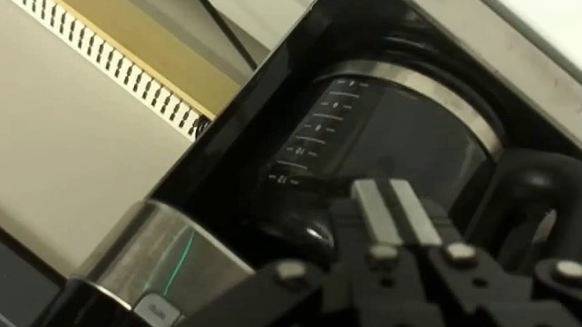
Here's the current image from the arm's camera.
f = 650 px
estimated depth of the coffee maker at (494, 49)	14.3 in.
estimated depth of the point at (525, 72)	14.3 in.
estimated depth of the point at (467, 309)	4.4 in.
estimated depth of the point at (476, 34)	14.3 in.
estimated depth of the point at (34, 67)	27.7 in.
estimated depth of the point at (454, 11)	14.3 in.
